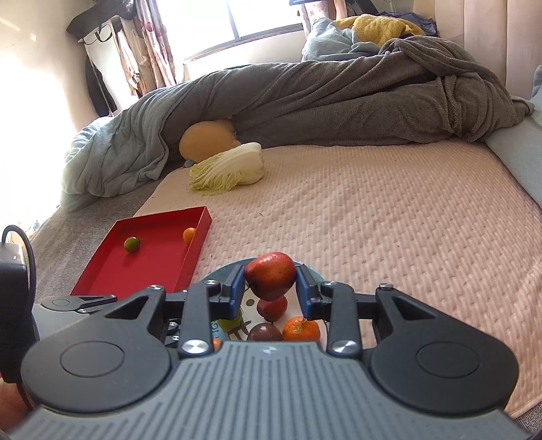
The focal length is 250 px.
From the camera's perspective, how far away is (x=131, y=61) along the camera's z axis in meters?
1.780

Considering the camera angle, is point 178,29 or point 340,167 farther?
point 178,29

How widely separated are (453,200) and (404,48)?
428 millimetres

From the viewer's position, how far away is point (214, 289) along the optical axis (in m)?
0.101

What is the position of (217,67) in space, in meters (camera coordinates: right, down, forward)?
(-0.507, -1.407, 2.135)

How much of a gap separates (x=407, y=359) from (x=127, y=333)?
72 millimetres

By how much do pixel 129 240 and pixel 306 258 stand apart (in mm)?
343

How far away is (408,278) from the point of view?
0.268 metres

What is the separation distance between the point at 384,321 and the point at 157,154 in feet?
2.569

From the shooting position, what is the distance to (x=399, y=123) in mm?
489

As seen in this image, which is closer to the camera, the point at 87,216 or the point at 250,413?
the point at 250,413

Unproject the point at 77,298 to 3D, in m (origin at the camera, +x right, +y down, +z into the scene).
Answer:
(-0.185, 0.082, 0.182)

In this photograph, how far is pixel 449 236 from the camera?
293 millimetres

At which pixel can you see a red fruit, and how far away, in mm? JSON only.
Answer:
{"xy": [270, 275], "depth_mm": 131}

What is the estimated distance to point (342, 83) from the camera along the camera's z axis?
1.836 feet

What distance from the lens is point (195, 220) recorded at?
0.478 meters

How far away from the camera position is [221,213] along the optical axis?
0.487 m
